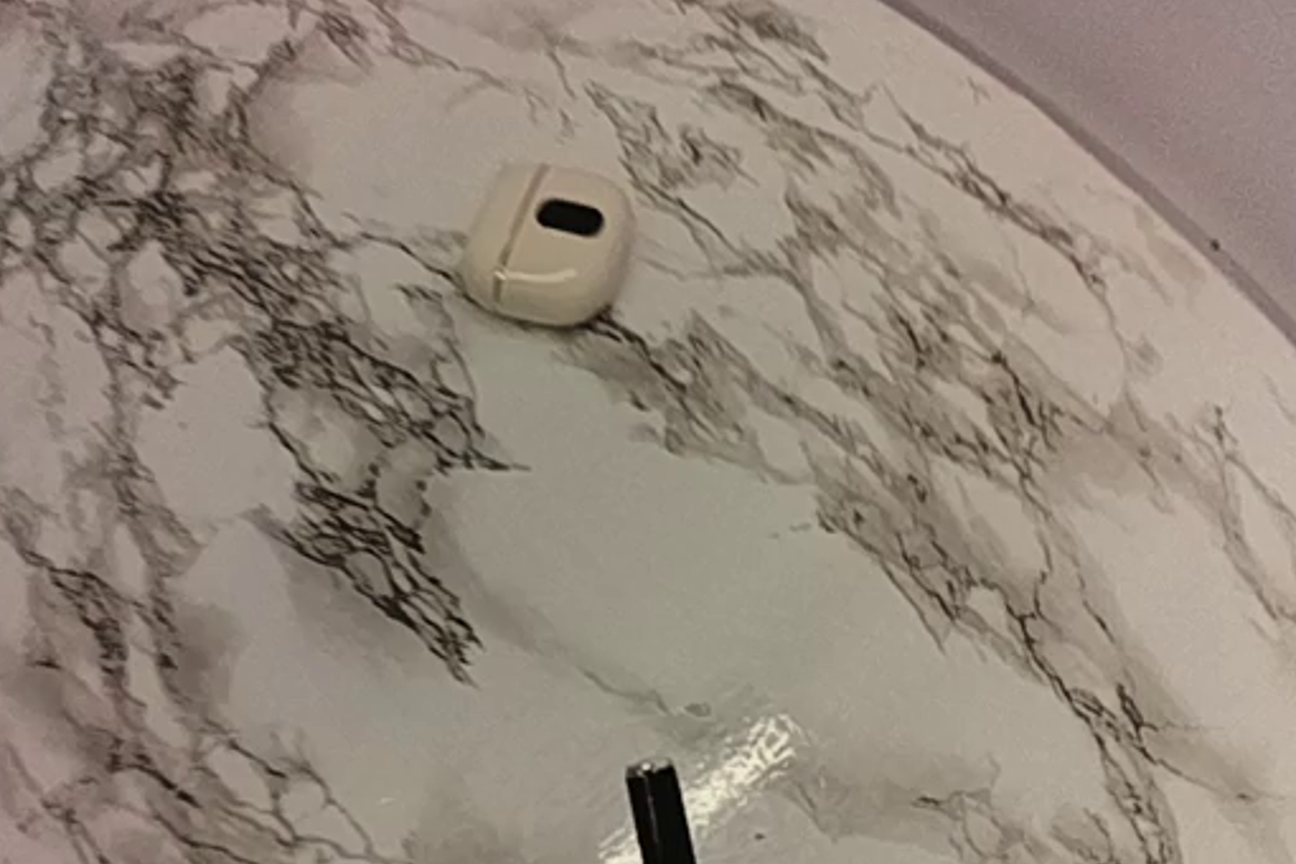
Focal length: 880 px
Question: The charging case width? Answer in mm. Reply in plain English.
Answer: The estimated width of the charging case is 46 mm.

